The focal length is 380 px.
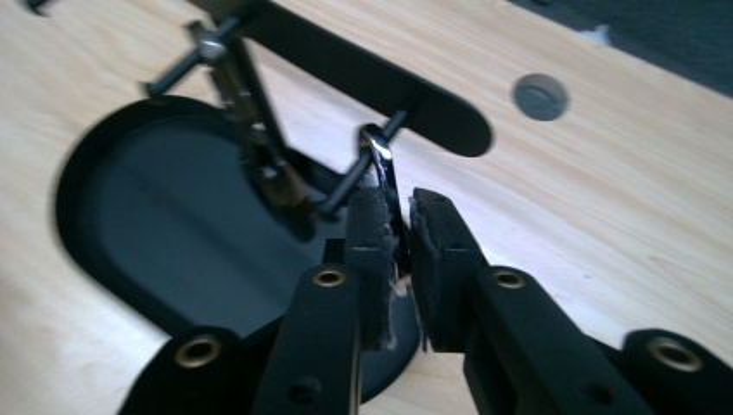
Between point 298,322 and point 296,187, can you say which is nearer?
point 298,322

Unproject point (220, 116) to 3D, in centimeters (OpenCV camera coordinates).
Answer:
(-11.8, -7.4, 30.5)

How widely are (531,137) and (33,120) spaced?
1.424 feet

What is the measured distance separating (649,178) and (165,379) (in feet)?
1.206

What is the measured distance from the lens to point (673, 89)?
335 mm

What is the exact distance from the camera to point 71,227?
0.288 metres

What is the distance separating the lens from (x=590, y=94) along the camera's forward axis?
334mm

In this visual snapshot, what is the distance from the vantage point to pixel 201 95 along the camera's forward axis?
33.4cm

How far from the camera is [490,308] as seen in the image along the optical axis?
66mm

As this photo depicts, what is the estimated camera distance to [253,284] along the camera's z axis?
279mm

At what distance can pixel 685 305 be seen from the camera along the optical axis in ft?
0.897

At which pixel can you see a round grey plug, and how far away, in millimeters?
(540, 95), 333 millimeters

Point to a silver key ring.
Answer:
(381, 151)

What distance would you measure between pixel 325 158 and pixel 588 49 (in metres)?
0.267

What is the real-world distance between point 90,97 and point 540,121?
399mm

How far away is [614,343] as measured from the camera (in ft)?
0.871

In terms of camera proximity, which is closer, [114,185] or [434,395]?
[434,395]

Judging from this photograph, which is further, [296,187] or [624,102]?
[624,102]

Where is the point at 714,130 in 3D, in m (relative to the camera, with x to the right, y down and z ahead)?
(0.300, -0.066, 0.322)
